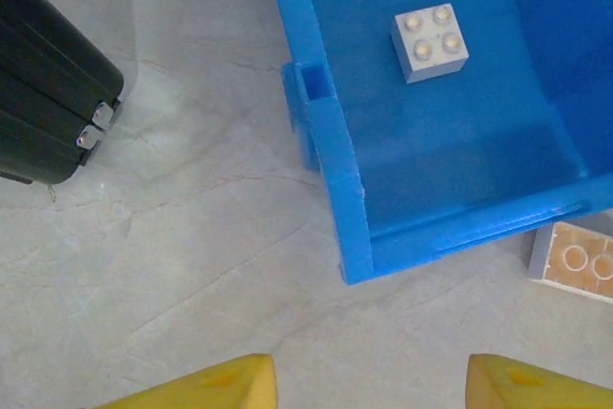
Judging by the image, how wide do you think the white lego seen at <428, 36> is? (in centimetres) No need to be exact. 3 centimetres
distance camera the white lego seen at <428, 36>
(in centimetres) No need to be exact. 25 centimetres
